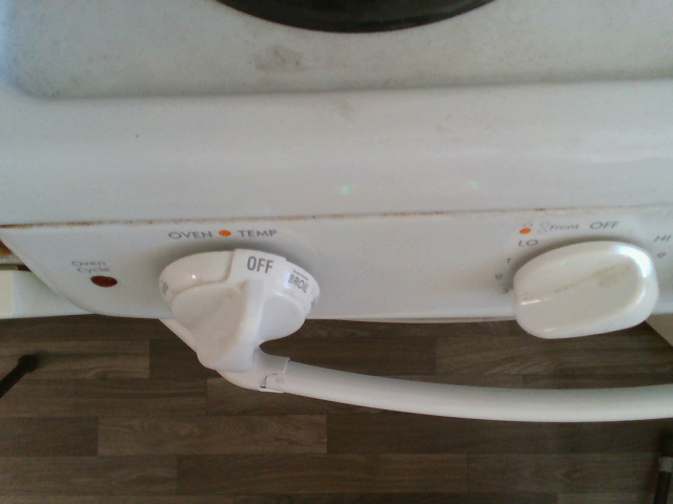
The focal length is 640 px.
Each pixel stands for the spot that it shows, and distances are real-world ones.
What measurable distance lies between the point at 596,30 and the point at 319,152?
3.70 inches

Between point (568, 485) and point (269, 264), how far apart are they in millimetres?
1093

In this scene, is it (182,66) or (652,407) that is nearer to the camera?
(182,66)

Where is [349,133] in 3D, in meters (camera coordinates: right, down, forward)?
(0.003, -0.033, 0.187)

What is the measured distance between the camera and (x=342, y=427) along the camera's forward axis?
3.674 feet

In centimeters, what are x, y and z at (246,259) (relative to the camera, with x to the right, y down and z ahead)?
(-3.1, 0.5, 21.6)

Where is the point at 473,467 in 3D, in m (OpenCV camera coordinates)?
(0.239, 0.391, 1.129)

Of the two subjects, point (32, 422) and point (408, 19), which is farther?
point (32, 422)

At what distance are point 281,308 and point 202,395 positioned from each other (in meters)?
0.953

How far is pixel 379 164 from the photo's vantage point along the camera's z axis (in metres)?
0.191

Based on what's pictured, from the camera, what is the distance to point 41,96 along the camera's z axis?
197mm

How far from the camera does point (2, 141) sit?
0.181 m

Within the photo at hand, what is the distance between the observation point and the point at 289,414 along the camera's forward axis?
111.9 cm

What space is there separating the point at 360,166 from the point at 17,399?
113.9 centimetres

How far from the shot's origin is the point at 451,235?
221 mm

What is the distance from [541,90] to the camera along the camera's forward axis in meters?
0.187

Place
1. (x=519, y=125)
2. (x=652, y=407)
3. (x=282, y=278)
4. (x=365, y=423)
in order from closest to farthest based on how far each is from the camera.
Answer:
(x=519, y=125), (x=282, y=278), (x=652, y=407), (x=365, y=423)

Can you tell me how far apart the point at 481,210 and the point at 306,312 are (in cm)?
7.5

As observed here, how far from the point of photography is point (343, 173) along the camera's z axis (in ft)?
0.634

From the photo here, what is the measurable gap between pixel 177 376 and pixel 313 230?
979 mm

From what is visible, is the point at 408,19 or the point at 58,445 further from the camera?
the point at 58,445

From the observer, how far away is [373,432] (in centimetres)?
112.2

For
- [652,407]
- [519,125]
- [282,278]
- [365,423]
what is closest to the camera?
[519,125]
